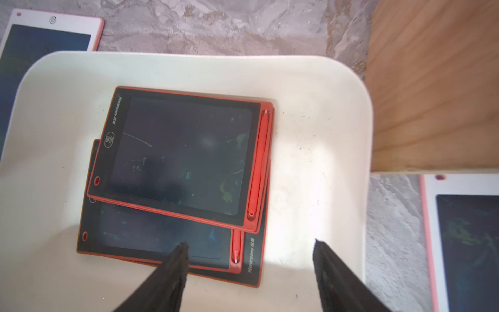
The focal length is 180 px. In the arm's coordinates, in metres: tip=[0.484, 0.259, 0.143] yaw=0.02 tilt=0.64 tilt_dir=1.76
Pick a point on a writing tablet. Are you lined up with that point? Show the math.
Writing tablet: at (182, 158)
Spot straight below the gripper: (262, 217)
Gap right in the picture ≈ -0.103 m
Gap up in the picture ≈ 0.066 m
Picture right, in the arm's axes = (cos(yaw), sin(yaw)) = (cos(0.02), sin(0.02)) = (1.000, 0.020)
Picture up, in the arm's axes = (-sin(yaw), cos(yaw)) = (-0.020, 1.000)
Move = gap right · picture right + gap up · picture up = -0.103 · (1.000, 0.020) + 0.066 · (-0.020, 1.000) = (-0.104, 0.064) m
Goal = tip + move = (0.484, 0.259) + (-0.104, 0.064) = (0.380, 0.323) m
Distance to move = √((-0.104)² + 0.064²) = 0.122 m
Lined up (within 0.02 m)? 0.122 ≥ 0.02, so no
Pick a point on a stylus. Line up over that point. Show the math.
Stylus: at (262, 133)
Spot straight below the gripper: (262, 217)
Gap right in the picture ≈ 0.000 m
Gap up in the picture ≈ 0.092 m
Picture right, in the arm's axes = (cos(yaw), sin(yaw)) = (cos(0.02), sin(0.02)) = (1.000, 0.020)
Picture up, in the arm's axes = (-sin(yaw), cos(yaw)) = (-0.020, 1.000)
Move = gap right · picture right + gap up · picture up = 0.000 · (1.000, 0.020) + 0.092 · (-0.020, 1.000) = (-0.002, 0.092) m
Goal = tip + move = (0.484, 0.259) + (-0.002, 0.092) = (0.482, 0.351) m
Distance to move = √((-0.002)² + 0.092²) = 0.092 m
Lined up already (within 0.02 m)? 0.092 ≥ 0.02, so no
